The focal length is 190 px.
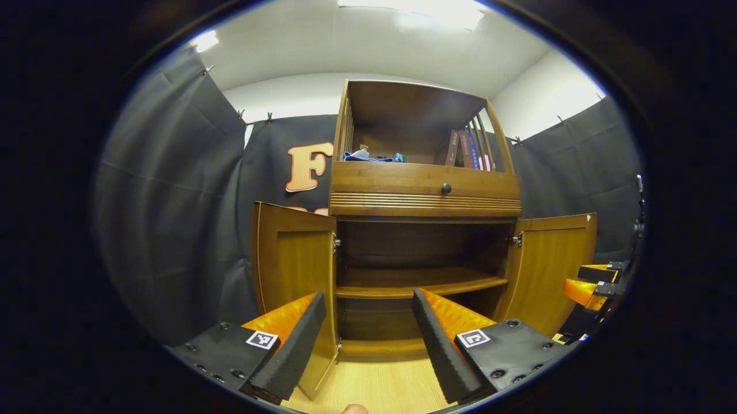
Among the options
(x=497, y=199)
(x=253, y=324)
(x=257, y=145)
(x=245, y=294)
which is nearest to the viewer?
(x=253, y=324)

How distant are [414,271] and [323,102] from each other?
210.8 centimetres

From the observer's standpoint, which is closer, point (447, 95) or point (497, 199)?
point (497, 199)

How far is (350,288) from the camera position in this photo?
46.9cm

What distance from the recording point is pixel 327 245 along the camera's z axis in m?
0.401

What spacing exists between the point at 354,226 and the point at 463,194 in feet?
1.572

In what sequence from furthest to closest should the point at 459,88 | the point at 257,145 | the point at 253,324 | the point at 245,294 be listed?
the point at 459,88 > the point at 257,145 > the point at 245,294 > the point at 253,324

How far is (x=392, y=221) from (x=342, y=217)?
0.125 m

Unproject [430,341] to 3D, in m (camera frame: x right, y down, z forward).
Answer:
(0.038, 0.091, 0.079)

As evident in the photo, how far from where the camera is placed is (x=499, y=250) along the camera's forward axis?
515mm

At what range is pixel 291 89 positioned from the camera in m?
1.737

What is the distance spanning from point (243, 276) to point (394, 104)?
1276mm

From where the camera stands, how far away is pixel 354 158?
55.7 centimetres

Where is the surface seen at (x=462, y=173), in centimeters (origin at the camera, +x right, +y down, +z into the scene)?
(26.5, -11.5, 45.8)

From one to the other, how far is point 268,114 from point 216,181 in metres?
0.741

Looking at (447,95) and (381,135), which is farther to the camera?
(381,135)

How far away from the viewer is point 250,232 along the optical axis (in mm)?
888

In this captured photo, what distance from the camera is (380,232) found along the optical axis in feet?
2.585

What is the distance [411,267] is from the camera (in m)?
0.764

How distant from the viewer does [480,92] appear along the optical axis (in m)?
1.743

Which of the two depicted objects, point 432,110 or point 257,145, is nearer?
point 432,110

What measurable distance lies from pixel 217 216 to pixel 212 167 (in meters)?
0.294

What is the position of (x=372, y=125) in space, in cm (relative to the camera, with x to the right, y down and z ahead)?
(2.4, -50.6, 87.8)
